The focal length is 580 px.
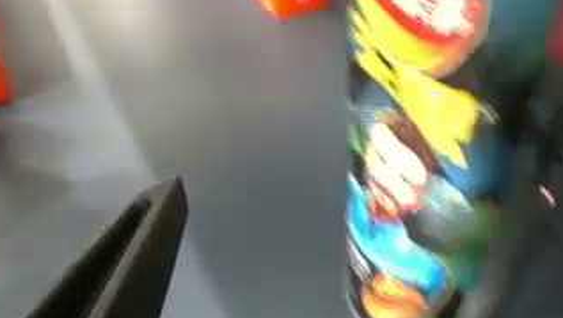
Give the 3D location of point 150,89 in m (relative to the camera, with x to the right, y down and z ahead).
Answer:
(-0.078, -0.041, 0.379)

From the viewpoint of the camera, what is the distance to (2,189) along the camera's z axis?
1.075 ft

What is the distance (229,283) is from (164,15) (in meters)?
0.228

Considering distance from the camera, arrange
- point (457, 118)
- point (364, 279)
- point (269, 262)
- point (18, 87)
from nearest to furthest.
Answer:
point (457, 118) < point (364, 279) < point (269, 262) < point (18, 87)

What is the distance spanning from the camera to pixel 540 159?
156 mm

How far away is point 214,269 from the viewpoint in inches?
11.14

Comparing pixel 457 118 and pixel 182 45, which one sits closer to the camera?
pixel 457 118

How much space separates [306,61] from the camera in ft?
1.280

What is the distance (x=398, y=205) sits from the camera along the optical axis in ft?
0.583

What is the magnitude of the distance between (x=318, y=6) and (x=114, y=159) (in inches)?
6.77

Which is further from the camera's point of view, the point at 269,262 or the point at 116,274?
the point at 269,262

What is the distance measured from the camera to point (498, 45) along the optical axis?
0.127 metres

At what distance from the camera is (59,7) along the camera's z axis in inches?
17.26

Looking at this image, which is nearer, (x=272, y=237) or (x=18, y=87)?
(x=272, y=237)

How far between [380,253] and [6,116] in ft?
0.847

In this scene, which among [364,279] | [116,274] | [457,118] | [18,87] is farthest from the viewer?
[18,87]

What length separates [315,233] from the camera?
293 mm

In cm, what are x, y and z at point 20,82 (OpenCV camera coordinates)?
(-15.4, -4.5, 38.4)

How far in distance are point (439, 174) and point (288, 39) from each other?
26.6cm

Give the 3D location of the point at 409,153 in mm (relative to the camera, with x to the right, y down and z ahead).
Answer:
(36, -2, 161)

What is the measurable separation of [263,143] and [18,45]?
0.596 feet

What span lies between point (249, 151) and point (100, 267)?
23.8 centimetres

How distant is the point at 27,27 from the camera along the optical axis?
0.422 meters
